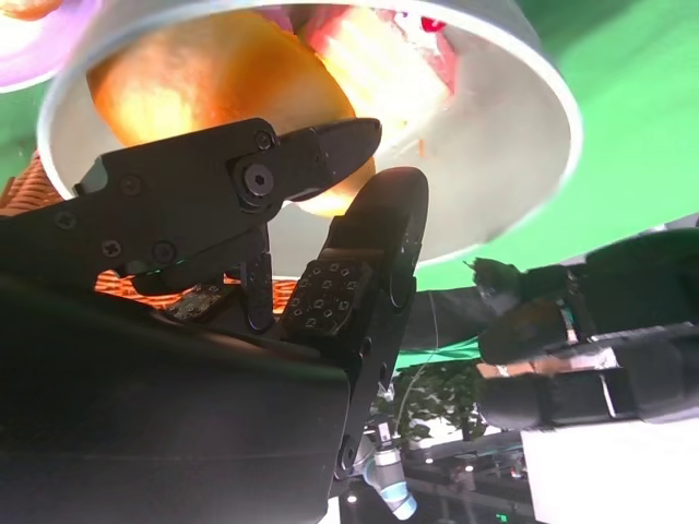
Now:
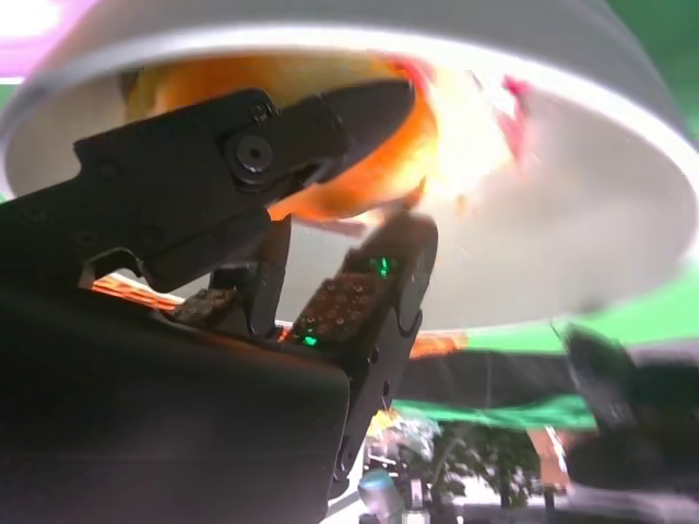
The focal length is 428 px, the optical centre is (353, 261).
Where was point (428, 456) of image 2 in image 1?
[390, 397]
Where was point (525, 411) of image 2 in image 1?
[471, 344]
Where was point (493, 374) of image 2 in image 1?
[437, 314]
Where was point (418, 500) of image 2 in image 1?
[387, 440]
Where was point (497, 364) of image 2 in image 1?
[441, 305]
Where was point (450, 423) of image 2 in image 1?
[407, 368]
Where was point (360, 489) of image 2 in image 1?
hidden
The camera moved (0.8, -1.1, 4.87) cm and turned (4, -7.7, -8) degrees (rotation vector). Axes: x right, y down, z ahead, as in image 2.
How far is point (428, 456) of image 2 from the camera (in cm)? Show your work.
Same point in image 1: (390, 397)
Lens distortion: small
Without the rotation = (390, 397) rotated by (-4, 7.7, 8) degrees = (428, 442)
Disparity in y = 442 - 456 = -14 px
Pixels from centre = 442 - 261 = 181 px
Depth = (focal length · move down - pixels from centre · move ahead) / disparity = (428 · (-1.1) - 181 · 4.87) / (-14) = (-470.8 - 881.47) / (-14) = -1352.27 / (-14) = 96.6 cm
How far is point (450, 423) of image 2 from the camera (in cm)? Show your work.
Same point in image 1: (407, 368)
Lens distortion: small
Without the rotation = (407, 368) rotated by (-4, 7.7, 8) degrees = (450, 414)
Disparity in y = 414 - 423 = -9 px, too small to triangulate
Depth ≈ 104.5 cm
